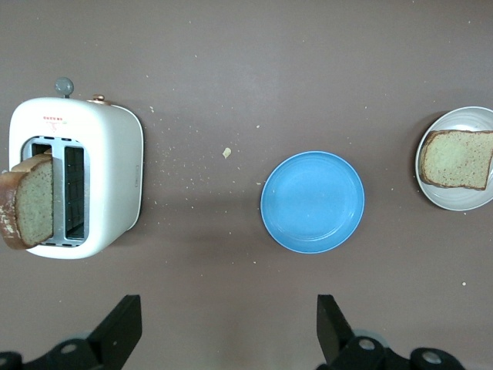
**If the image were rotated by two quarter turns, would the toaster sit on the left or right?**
right

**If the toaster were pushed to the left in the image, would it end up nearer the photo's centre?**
no

